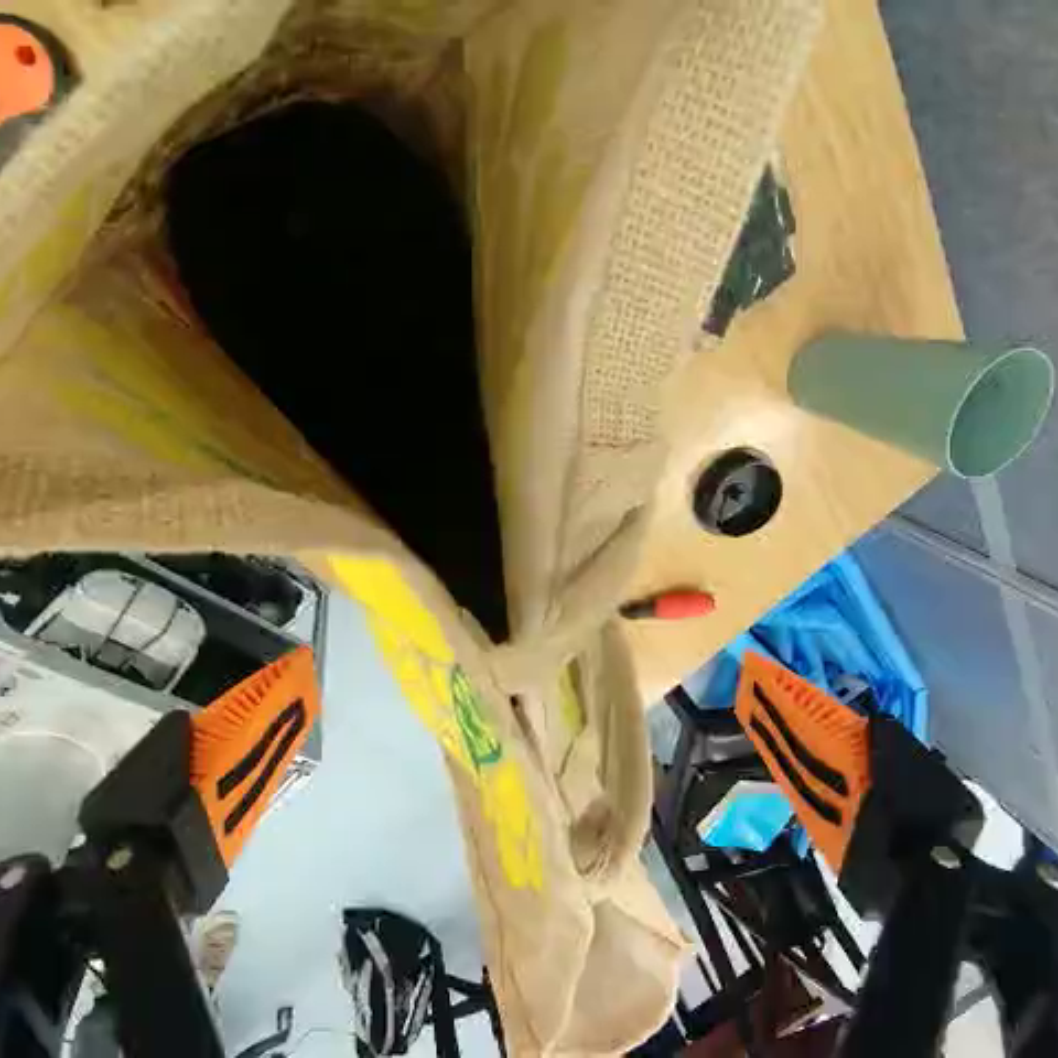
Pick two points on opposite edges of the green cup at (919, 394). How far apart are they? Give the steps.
Real size: about 8.1 cm
Edges: (915, 455), (923, 341)
Size in pixels = sqrt((923 - 915)^2 + (455 - 341)^2) = 114 px
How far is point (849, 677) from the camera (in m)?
1.692
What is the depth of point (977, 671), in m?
1.199
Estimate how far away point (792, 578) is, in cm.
59.6
